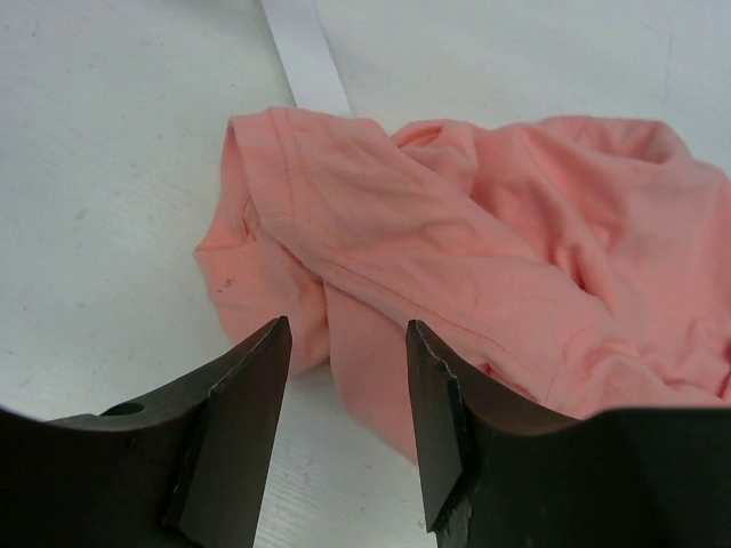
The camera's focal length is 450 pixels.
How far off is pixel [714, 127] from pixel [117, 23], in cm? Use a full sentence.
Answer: From pixel [117, 23] to pixel [714, 127] it is 39.3 cm.
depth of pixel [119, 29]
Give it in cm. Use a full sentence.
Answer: The depth of pixel [119, 29] is 28.3 cm.
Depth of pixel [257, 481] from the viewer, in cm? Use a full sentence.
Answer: The estimated depth of pixel [257, 481] from the camera is 11.1 cm.
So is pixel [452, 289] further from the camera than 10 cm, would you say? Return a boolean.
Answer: true
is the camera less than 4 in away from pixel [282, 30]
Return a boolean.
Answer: false
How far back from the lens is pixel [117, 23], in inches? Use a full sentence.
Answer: From the lens, pixel [117, 23] is about 11.2 in away.
